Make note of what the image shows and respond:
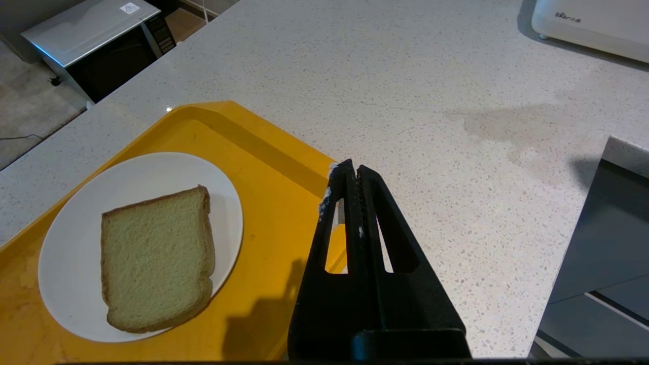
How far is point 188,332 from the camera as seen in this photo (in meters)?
0.309

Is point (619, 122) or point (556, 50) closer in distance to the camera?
point (619, 122)

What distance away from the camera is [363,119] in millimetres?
438

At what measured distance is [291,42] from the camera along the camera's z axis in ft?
1.699

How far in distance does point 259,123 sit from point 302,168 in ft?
0.268

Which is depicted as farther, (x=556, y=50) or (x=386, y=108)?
(x=556, y=50)

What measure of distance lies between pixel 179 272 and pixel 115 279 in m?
0.061

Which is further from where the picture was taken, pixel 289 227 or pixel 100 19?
pixel 100 19

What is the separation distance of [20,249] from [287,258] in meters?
0.284

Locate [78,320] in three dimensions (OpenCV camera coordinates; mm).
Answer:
(-229, 124, 301)

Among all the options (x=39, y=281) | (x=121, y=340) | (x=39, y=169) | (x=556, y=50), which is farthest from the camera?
(x=556, y=50)

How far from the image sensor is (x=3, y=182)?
0.382 metres

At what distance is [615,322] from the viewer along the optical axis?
720mm

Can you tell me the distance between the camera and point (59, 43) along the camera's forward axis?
138.1 centimetres

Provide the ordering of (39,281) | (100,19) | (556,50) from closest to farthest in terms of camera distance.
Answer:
(39,281) < (556,50) < (100,19)

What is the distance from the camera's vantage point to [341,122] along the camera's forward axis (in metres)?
0.435

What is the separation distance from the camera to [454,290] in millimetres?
322

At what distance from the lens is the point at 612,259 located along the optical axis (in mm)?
595

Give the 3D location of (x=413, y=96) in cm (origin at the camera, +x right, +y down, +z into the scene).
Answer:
(12.2, -12.6, 45.8)

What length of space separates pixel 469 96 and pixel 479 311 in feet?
0.949

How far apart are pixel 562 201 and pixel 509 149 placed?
83 mm

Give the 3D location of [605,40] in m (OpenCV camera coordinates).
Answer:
(0.400, -0.209, 0.468)

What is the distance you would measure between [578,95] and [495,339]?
370mm
